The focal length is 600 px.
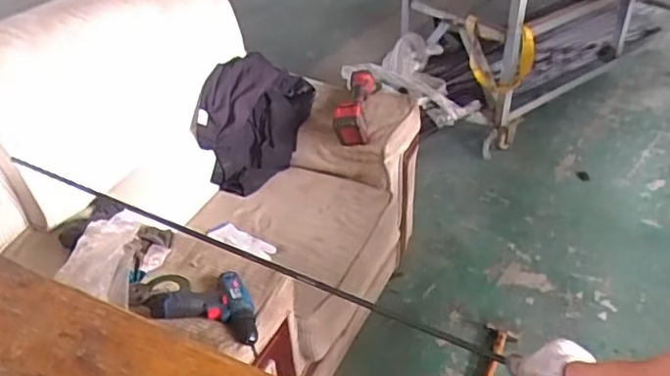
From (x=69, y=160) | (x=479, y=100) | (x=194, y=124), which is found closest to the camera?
(x=69, y=160)

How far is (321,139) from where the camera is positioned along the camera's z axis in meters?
1.751

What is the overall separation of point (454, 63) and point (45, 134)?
165.0 centimetres

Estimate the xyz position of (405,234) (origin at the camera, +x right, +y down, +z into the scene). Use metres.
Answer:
(0.241, 0.160, 2.056)

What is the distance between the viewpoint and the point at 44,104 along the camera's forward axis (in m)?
1.464

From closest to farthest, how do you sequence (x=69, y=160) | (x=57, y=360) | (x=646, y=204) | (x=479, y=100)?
(x=57, y=360) < (x=69, y=160) < (x=646, y=204) < (x=479, y=100)

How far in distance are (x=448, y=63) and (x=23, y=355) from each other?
2.078m

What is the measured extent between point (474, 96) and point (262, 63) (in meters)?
0.984

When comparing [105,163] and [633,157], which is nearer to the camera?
[105,163]

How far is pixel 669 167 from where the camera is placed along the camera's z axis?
2373mm

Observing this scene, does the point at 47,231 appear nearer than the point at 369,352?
Yes

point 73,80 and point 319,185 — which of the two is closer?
point 73,80

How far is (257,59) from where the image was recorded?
1815 mm

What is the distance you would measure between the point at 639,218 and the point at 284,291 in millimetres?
1480

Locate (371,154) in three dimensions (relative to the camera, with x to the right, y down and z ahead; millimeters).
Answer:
(105, -96, 1701)

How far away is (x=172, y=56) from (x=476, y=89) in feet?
4.129

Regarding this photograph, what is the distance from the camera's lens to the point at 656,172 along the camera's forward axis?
2347 millimetres

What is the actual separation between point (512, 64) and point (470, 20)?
0.817 ft

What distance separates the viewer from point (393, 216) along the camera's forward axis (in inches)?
65.67

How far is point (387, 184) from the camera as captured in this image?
1761mm

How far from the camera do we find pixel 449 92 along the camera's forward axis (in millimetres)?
2397

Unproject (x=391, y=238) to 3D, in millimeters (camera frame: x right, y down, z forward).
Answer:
(160, 143, 1695)

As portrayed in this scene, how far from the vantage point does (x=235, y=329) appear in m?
1.149
